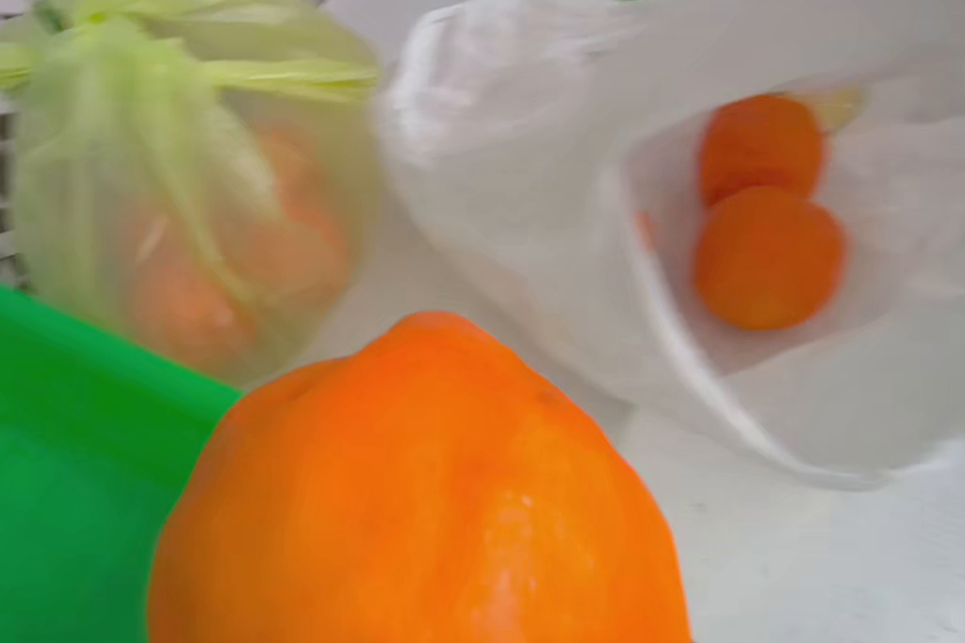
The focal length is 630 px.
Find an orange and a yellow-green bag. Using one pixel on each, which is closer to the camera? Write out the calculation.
Orange: at (418, 632), depth ~ 6.0 cm
Yellow-green bag: at (187, 86), depth ~ 30.4 cm
Compare the depths: 6.0 < 30.4
Closer: orange
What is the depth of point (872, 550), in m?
0.29
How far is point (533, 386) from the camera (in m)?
0.08
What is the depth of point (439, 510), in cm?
6.7
